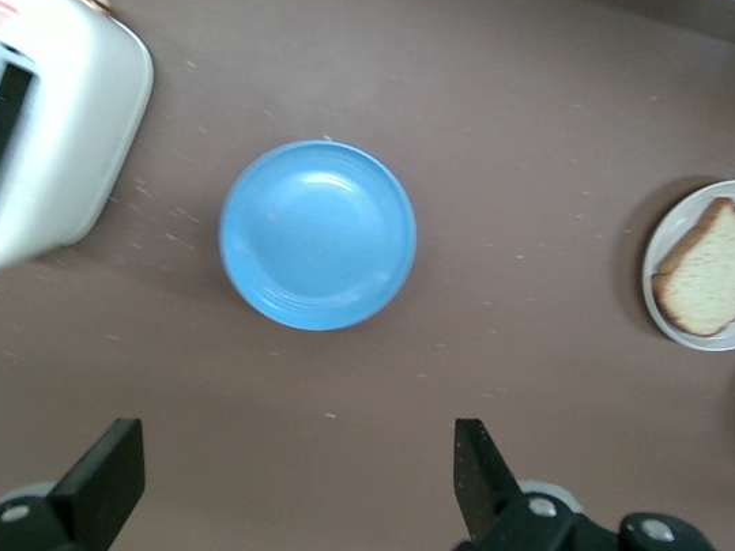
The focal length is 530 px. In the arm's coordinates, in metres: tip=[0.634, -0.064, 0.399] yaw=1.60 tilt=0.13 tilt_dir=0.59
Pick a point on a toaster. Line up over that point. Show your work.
Toaster: pixel (55, 91)
Where the gripper would land: (297, 217)
Error right in the image ≈ -0.167 m
Error up in the image ≈ 0.121 m
Image right, in the arm's axes = (cos(yaw), sin(yaw)) = (cos(1.60), sin(1.60)) = (-0.029, 1.000)
Image up, in the arm's axes = (-sin(yaw), cos(yaw)) = (-1.000, -0.029)
Move = error right × image right + error up × image up = -0.167 × (-0.029, 1.000) + 0.121 × (-1.000, -0.029) = (-0.116, -0.171) m
Goal = tip + move = (0.634, -0.064) + (-0.116, -0.171) = (0.518, -0.235) m
Length of the move = √((-0.116)² + (-0.171)²) = 0.207 m
Already lined up (within 0.02 m)? 0.207 ≥ 0.02, so no
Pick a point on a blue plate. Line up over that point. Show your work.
Blue plate: pixel (319, 230)
Where the gripper would land: (297, 217)
Error right in the image ≈ 0.022 m
Error up in the image ≈ -0.015 m
Image right, in the arm's axes = (cos(yaw), sin(yaw)) = (cos(1.60), sin(1.60)) = (-0.029, 1.000)
Image up, in the arm's axes = (-sin(yaw), cos(yaw)) = (-1.000, -0.029)
Move = error right × image right + error up × image up = 0.022 × (-0.029, 1.000) + (-0.015) × (-1.000, -0.029) = (0.014, 0.022) m
Goal = tip + move = (0.634, -0.064) + (0.014, 0.022) = (0.648, -0.042) m
Length of the move = √(0.014² + 0.022²) = 0.026 m
Already lined up (within 0.02 m)? 0.026 ≥ 0.02, so no
